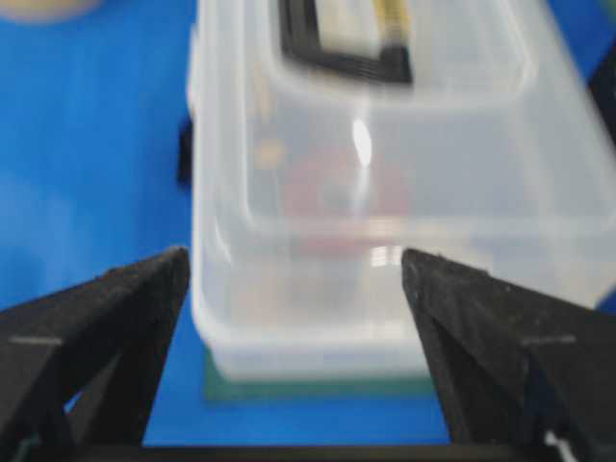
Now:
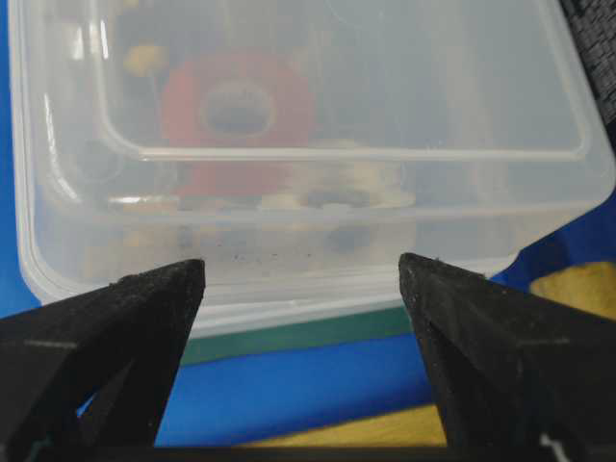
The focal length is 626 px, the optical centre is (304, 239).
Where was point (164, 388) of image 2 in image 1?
on the gripper
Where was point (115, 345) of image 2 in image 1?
on the gripper
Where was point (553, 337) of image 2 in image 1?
on the gripper
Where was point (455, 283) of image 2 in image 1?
on the gripper
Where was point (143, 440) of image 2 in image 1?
on the gripper
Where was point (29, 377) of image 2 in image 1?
on the gripper
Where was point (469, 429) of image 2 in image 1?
on the gripper
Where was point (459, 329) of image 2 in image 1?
on the gripper
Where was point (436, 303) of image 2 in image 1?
on the gripper
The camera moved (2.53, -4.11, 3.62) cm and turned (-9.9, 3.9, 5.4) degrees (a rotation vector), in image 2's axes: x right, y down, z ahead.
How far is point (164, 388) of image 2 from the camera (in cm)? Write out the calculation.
Match in image 1: it moves with the camera, so can't triangulate
Depth by eye ≈ 12.6 cm
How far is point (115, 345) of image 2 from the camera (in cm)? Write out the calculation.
Match in image 1: it moves with the camera, so can't triangulate
Depth by eye ≈ 9.9 cm
